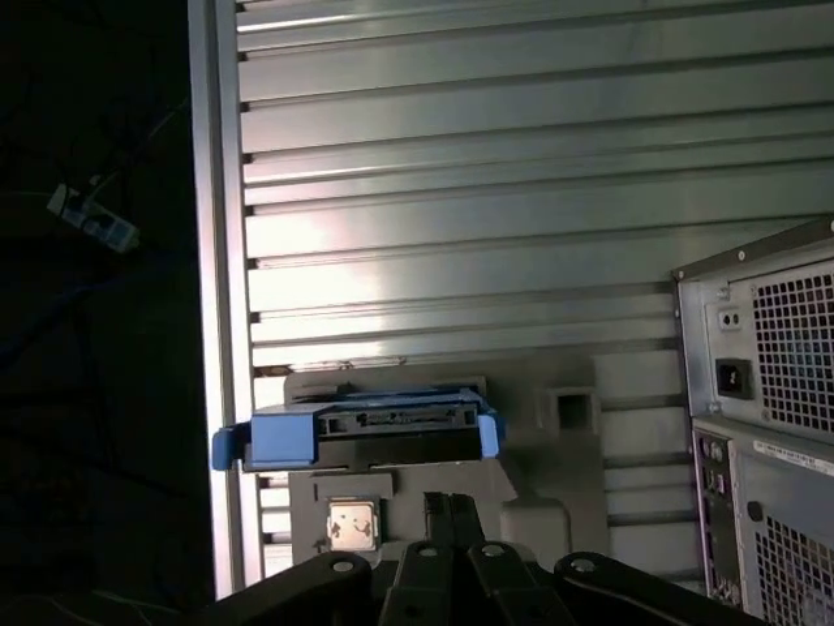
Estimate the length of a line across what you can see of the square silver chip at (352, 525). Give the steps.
Physical size ≈ 3.4 cm
Opposite edges: (327, 525), (378, 525)
Size in pixels = 378 - 327 = 51 px
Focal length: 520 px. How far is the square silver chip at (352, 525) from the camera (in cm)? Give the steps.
Depth = focal length · physical size / size in pixels = 520 · 3.4 / 51 = 34.7 cm
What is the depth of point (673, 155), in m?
0.368
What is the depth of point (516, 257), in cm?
37.0
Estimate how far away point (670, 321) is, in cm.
36.1
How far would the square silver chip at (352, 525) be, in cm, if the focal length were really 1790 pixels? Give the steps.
Depth = focal length · physical size / size in pixels = 1790 · 3.4 / 51 = 119.3 cm
